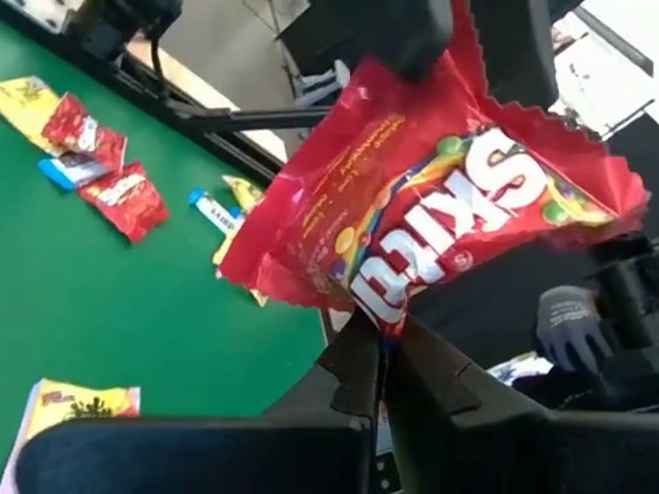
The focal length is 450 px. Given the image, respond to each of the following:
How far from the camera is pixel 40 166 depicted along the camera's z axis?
389 mm

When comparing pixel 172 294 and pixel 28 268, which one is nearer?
pixel 28 268

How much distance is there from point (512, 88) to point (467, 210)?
0.142ft

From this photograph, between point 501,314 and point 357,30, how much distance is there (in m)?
1.95

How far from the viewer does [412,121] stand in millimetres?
91

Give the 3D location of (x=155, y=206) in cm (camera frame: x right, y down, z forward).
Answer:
(-17.6, -4.1, 45.7)

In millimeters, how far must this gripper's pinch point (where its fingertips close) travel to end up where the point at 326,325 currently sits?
506

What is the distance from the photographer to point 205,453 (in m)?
0.04

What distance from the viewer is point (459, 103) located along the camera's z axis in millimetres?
88

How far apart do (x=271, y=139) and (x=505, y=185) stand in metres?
0.77

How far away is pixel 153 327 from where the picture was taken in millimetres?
390

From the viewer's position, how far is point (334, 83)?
2.27 meters

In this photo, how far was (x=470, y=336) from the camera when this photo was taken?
194.2 centimetres

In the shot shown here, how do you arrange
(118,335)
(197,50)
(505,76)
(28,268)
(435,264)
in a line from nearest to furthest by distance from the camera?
(435,264), (505,76), (28,268), (118,335), (197,50)

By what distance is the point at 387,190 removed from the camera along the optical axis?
9.0cm

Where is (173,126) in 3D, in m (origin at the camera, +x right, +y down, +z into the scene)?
(-0.202, -0.156, 0.583)

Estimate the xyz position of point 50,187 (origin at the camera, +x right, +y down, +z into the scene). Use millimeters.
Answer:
(-240, -51, 387)

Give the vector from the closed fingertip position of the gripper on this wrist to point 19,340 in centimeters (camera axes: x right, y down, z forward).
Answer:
(-22.0, 4.3, 19.0)

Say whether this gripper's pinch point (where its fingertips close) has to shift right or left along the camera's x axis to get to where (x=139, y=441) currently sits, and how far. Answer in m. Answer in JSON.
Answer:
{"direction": "left", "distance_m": 0.028}

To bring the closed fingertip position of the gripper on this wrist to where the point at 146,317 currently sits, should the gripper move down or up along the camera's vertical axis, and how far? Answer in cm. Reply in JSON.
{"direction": "down", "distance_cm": 4.1}

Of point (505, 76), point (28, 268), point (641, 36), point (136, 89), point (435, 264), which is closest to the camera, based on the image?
point (435, 264)

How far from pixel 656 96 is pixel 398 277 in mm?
3601

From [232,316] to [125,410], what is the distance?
17.3cm

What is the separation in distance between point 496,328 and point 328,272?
6.378 ft

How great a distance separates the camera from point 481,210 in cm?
8.3

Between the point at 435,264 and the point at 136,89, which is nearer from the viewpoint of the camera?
the point at 435,264

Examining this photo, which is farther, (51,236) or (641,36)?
(641,36)
